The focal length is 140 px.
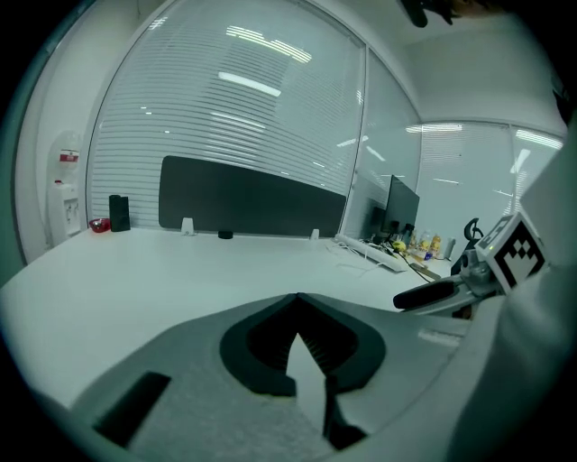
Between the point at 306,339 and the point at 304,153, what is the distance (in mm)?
613

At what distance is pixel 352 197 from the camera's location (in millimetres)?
743

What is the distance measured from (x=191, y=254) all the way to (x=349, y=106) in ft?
3.22

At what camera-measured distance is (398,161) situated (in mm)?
916

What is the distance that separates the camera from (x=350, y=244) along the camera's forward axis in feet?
1.99

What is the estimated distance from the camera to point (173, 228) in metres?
0.38

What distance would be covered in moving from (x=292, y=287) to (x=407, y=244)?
1004 millimetres

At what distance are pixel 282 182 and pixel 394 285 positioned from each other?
52.2 centimetres

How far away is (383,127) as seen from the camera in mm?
735

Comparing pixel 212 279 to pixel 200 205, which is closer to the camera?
pixel 212 279

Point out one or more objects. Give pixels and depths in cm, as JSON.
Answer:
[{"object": "dark partition", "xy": [243, 198], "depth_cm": 46.0}]

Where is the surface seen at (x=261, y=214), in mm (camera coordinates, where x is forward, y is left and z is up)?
(507, 111, 54)

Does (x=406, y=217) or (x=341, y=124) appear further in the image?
(x=406, y=217)

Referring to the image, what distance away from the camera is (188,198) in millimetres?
375

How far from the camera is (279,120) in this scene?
45.2cm

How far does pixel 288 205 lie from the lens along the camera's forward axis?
54.7cm

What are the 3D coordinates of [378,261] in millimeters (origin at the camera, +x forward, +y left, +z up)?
(477, -345, -130)

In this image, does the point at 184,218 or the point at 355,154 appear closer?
the point at 184,218
